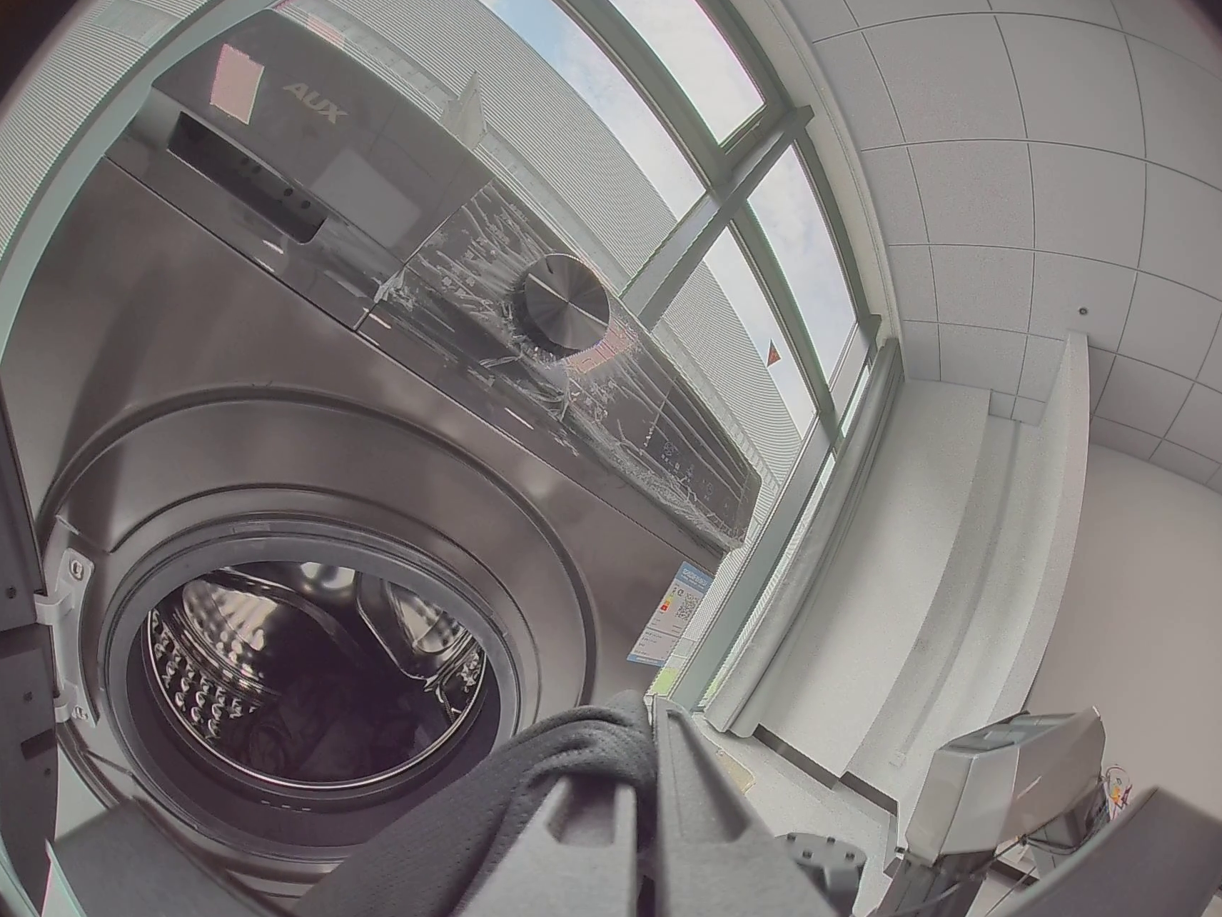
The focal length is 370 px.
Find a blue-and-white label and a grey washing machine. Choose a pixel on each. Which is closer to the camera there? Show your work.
Blue-and-white label: at (668, 624), depth ≈ 36.8 cm
Grey washing machine: at (377, 495), depth ≈ 18.3 cm
Depths: 18.3 < 36.8
Answer: grey washing machine
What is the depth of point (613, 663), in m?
0.333
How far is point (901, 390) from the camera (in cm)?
248.1
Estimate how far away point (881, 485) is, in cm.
230.3
